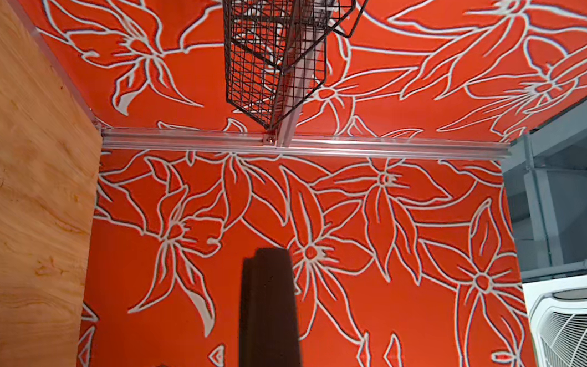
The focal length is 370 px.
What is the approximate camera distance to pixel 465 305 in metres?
0.836

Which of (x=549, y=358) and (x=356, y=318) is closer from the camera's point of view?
(x=356, y=318)

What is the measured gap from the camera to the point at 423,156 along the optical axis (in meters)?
0.934

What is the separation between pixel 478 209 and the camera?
3.002 ft

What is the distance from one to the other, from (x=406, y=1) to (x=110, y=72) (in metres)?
0.478

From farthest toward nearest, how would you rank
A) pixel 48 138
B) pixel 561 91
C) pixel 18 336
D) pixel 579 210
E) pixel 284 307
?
pixel 579 210 → pixel 561 91 → pixel 48 138 → pixel 18 336 → pixel 284 307

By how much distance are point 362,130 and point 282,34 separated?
362mm

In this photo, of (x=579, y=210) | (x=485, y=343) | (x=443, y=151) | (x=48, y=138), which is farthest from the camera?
(x=579, y=210)

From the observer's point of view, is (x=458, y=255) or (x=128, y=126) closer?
(x=128, y=126)

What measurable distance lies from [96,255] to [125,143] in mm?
241

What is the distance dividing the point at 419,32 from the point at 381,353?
569mm

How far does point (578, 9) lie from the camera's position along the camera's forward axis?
565mm

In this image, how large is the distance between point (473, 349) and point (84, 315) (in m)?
0.817

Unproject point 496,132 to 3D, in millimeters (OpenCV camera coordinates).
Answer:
(446, -102, 894)

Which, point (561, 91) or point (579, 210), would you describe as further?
point (579, 210)

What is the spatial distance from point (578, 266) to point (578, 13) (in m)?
1.968

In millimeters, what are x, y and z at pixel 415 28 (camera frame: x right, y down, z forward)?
(173, -207, 582)

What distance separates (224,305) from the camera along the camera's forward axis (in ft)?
2.489

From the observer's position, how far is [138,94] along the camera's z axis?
2.293ft

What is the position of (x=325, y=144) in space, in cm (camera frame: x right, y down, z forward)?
(7.0, -8.0, 88.9)

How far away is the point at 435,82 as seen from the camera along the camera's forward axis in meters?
0.708

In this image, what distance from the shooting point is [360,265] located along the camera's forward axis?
83.0 cm

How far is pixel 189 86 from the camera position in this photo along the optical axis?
2.253ft
